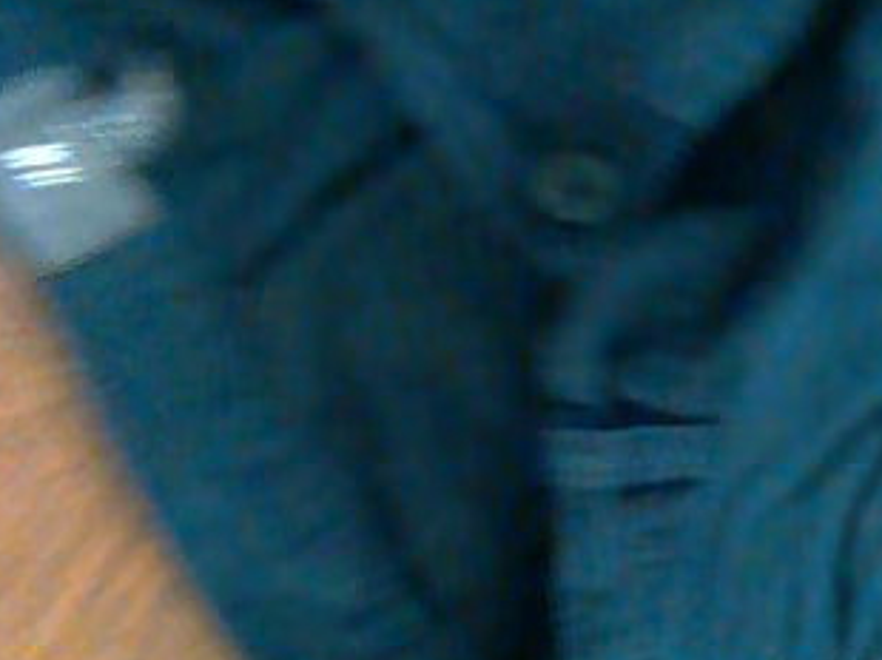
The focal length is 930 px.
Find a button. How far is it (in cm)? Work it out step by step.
Pixel: (578, 186)
Endpoints: (530, 190), (624, 190)
Apparent size = 624 - 530 = 94 px
True size ≈ 2.2 cm
Depth = focal length · true size / apparent size = 930 · 2.2 / 94 = 21.8 cm
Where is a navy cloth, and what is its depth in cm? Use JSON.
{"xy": [769, 325], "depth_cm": 21.7}
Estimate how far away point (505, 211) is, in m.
0.219
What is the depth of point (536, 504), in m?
0.215
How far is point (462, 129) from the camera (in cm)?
21.7
